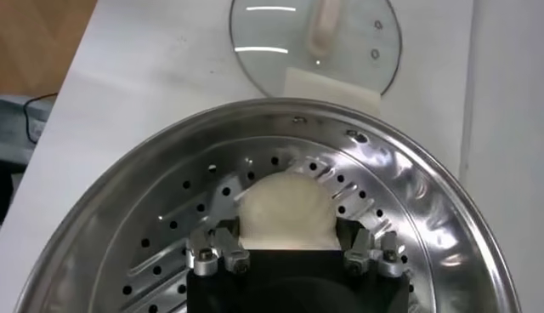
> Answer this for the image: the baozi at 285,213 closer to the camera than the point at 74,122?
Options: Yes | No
Yes
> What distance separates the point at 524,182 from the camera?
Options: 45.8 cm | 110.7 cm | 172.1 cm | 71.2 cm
45.8 cm
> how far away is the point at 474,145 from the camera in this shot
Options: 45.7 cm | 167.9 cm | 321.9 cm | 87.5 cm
45.7 cm
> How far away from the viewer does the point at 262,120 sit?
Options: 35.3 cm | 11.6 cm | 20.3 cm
20.3 cm
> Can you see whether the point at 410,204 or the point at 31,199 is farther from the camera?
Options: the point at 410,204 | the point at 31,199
the point at 31,199
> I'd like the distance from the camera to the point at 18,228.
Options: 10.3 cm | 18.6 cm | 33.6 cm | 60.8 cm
33.6 cm
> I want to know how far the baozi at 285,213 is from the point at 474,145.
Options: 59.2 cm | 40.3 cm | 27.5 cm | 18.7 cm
40.3 cm
